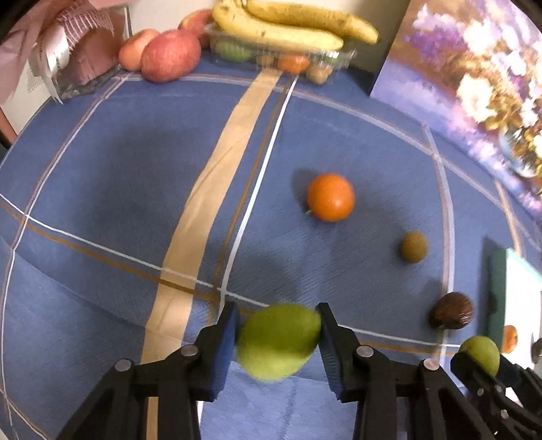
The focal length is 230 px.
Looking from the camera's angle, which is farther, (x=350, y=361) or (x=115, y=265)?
(x=115, y=265)

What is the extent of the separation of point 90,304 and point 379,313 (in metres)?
0.21

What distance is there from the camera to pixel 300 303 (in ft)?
0.46

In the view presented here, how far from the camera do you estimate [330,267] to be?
6.04 inches

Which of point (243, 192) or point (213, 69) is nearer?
point (243, 192)

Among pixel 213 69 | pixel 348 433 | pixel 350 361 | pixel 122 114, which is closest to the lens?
pixel 350 361

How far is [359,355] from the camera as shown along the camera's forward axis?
0.208 feet

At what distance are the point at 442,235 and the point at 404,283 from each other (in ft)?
0.26

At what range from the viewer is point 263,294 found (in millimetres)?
140

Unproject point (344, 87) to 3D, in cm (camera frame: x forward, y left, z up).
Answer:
(26.0, -9.7, 18.3)

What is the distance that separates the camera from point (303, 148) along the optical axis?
0.19 meters

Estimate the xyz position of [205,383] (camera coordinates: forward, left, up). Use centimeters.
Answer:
(5.6, 2.1, -5.1)

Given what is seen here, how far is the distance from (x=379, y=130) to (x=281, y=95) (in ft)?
0.38

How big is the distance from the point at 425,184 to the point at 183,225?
0.781 ft

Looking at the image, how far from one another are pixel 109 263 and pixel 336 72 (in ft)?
1.18

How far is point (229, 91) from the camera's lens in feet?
0.72

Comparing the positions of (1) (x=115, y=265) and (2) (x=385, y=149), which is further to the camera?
(2) (x=385, y=149)

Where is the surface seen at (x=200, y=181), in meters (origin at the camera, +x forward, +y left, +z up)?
(0.167, 0.054, 0.030)

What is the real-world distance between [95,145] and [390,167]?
0.986 ft

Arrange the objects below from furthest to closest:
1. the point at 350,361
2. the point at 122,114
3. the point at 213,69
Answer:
the point at 213,69, the point at 122,114, the point at 350,361

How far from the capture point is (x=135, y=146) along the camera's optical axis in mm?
177

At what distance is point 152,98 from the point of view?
20.9cm

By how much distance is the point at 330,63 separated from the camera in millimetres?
227
